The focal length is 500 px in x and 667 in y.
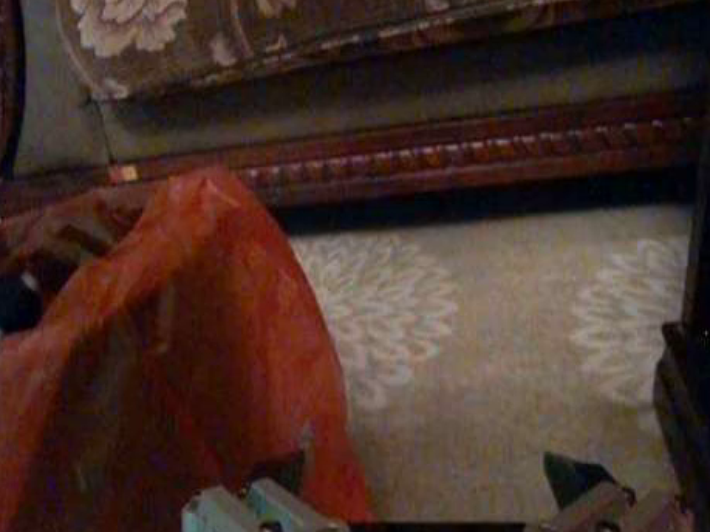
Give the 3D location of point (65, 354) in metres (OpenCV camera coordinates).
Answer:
(-0.137, 0.032, 0.248)

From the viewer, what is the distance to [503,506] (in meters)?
0.457

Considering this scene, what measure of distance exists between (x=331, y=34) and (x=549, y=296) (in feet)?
1.353

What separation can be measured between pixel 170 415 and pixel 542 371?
444 mm

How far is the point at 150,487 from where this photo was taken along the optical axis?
27.8 cm

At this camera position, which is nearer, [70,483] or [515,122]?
[70,483]

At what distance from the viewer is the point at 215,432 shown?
30.4cm

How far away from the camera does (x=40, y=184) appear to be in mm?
1000

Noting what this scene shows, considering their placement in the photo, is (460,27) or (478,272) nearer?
(460,27)

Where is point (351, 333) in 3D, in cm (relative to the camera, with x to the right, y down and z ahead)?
(-0.3, 7.3, 72.5)

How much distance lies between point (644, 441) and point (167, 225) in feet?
1.512

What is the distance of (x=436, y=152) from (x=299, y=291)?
520 millimetres

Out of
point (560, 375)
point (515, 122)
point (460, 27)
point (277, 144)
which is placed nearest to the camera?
point (560, 375)

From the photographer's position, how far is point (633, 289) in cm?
66.2

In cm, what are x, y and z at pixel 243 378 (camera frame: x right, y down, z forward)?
(-6.9, 5.3, 32.0)

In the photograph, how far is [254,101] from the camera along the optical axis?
34.18 inches

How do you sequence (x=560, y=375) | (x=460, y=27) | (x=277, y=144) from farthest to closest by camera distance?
(x=277, y=144)
(x=460, y=27)
(x=560, y=375)

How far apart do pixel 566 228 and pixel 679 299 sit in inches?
8.87

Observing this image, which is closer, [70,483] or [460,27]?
[70,483]

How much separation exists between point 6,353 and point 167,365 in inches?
2.79

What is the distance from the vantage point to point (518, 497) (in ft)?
1.510

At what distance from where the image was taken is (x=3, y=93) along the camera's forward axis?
0.945 m

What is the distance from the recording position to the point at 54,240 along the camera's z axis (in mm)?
394
